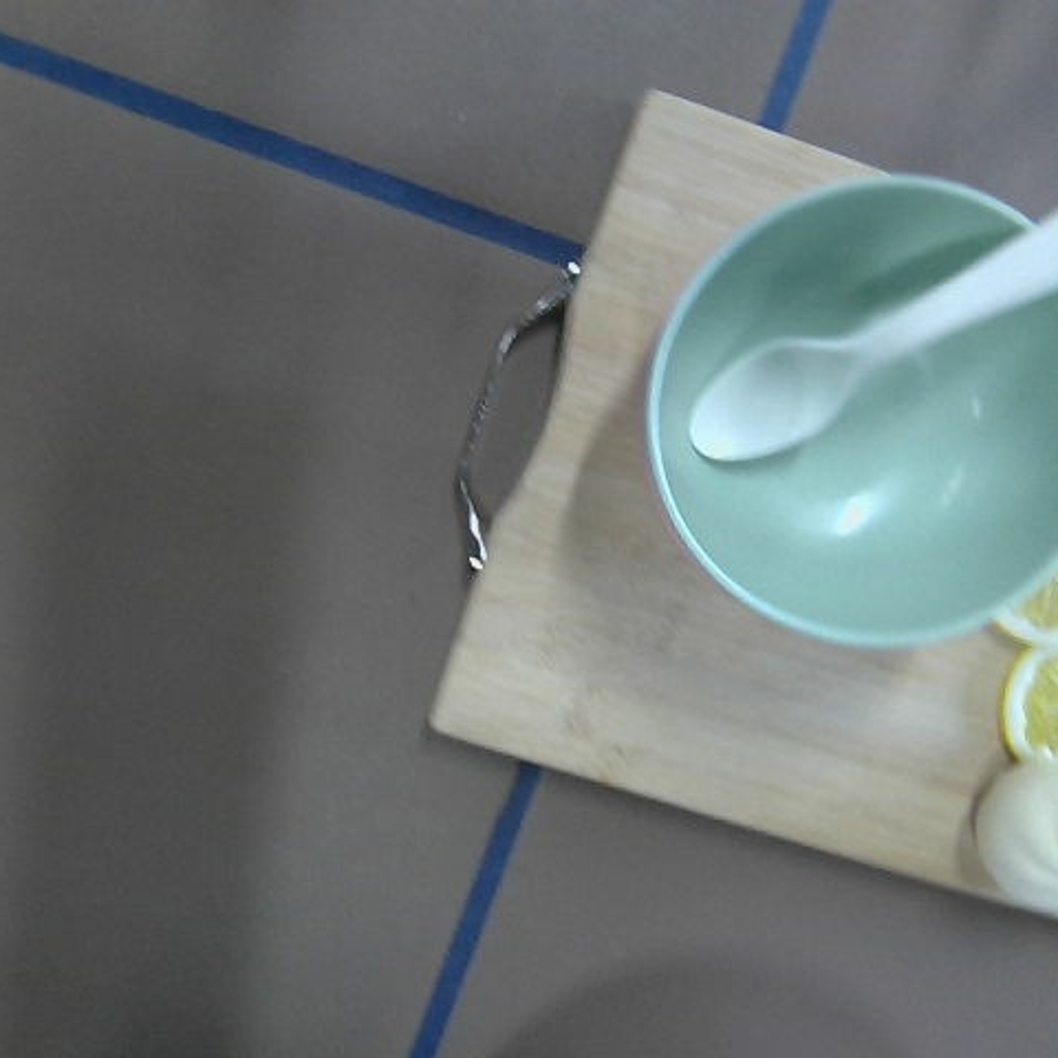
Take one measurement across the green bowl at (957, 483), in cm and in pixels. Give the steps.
Physical size ~ 13.3 cm
Edges: (729, 242), (1039, 585)
Size in pixels = sqrt((1039 - 729)**2 + (585 - 242)**2) = 462 px
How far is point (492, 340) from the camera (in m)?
0.36
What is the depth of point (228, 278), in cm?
35.8
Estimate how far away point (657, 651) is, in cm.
36.6
